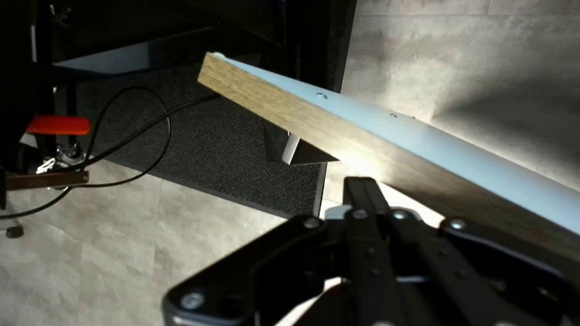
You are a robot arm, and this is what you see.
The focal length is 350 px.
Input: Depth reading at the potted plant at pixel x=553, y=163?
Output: No potted plant in view, so I can't say.
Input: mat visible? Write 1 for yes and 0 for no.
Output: 1
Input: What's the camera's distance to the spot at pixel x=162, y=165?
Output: The depth is 122.0 centimeters.
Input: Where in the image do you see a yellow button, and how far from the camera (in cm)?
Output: I can't spot any yellow button.
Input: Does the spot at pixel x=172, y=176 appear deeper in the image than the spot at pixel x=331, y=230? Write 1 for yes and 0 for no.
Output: 1
